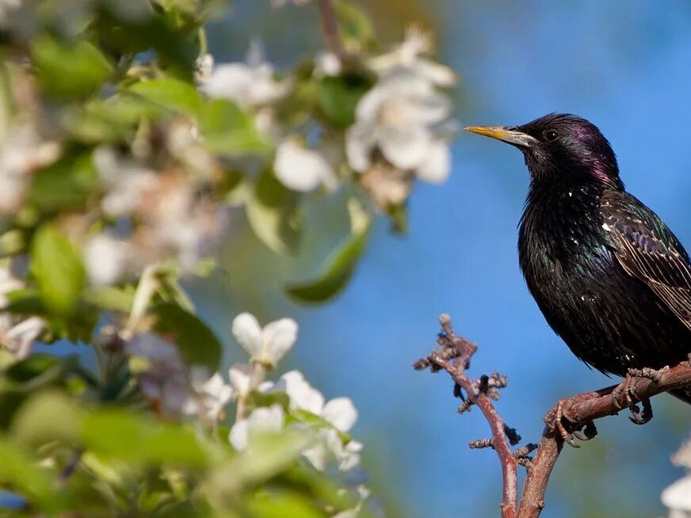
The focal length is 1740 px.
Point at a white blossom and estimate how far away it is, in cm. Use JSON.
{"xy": [404, 114], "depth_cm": 56.6}
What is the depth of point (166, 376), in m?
0.58
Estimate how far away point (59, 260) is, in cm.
55.8
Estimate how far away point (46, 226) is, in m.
0.56
